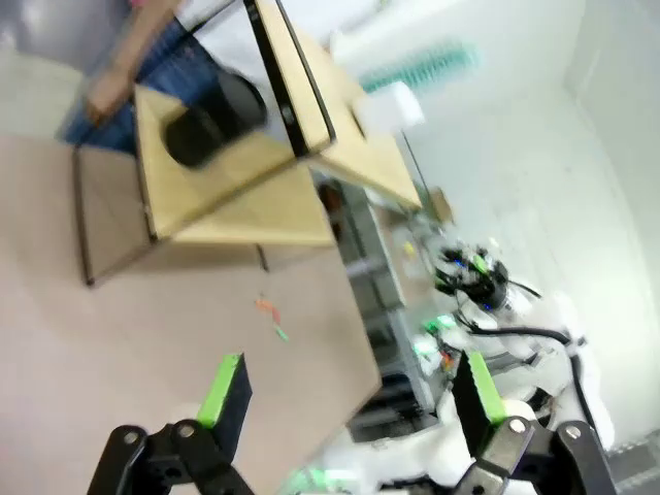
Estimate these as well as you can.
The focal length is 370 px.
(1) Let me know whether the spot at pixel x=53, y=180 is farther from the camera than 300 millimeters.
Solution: Yes.
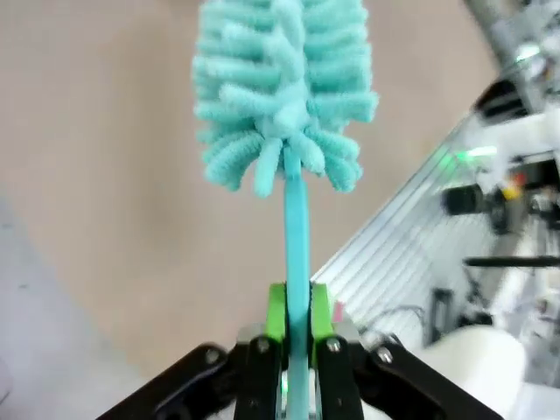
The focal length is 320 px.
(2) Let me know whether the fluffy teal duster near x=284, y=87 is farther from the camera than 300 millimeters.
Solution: No.
